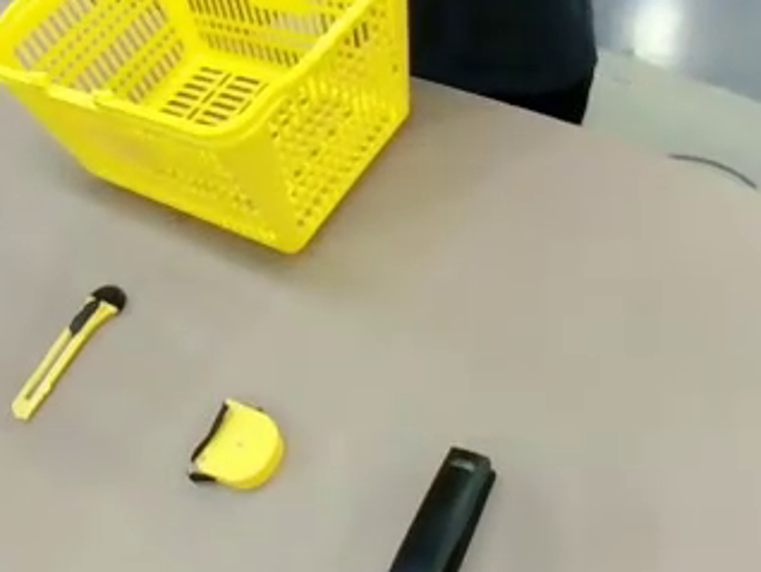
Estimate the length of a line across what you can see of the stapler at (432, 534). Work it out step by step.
Physical size ≈ 3.8 cm
Endpoints: (409, 525), (464, 547)
Size in pixels = √((464 − 409)² + (547 − 525)²) = 59 px
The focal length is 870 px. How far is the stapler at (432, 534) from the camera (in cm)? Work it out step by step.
Distance from the camera = focal length × physical size / size in pixels = 870 × 3.8 / 59 = 56.0 cm
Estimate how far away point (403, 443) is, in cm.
62.2
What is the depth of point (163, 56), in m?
0.879
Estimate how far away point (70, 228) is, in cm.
83.2
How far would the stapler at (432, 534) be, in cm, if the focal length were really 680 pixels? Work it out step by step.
Distance from the camera = focal length × physical size / size in pixels = 680 × 3.8 / 59 = 43.8 cm
